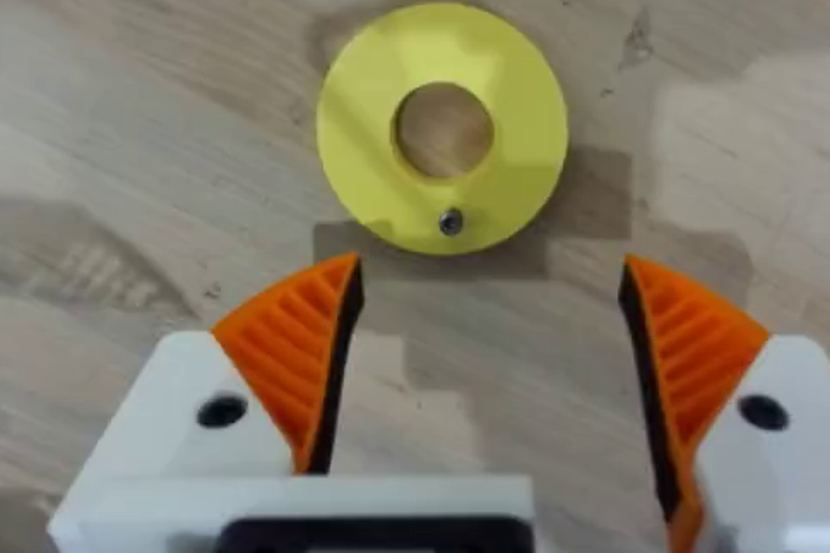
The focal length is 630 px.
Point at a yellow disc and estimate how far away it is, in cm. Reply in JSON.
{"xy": [438, 41], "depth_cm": 21.2}
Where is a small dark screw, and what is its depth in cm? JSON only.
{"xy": [450, 225], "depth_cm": 22.5}
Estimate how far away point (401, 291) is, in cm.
25.5
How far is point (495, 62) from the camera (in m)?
0.213
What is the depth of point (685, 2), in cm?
22.1
